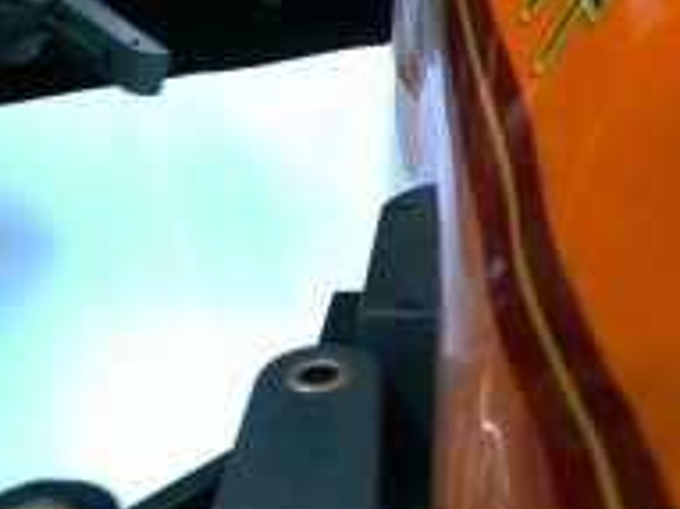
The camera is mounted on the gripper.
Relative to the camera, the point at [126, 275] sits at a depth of 43.7 centimetres.
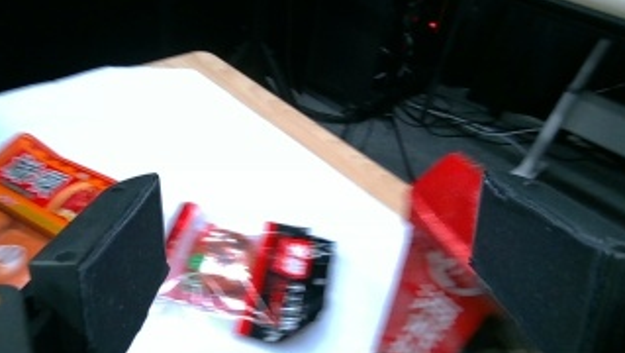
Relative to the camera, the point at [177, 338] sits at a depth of 32.4 centimetres.
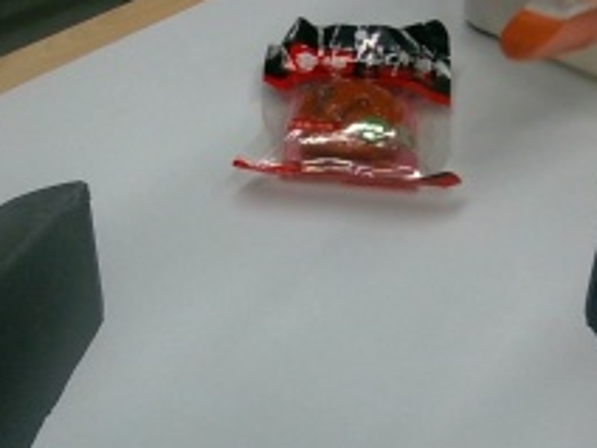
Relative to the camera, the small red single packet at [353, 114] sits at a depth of 33.9 centimetres.
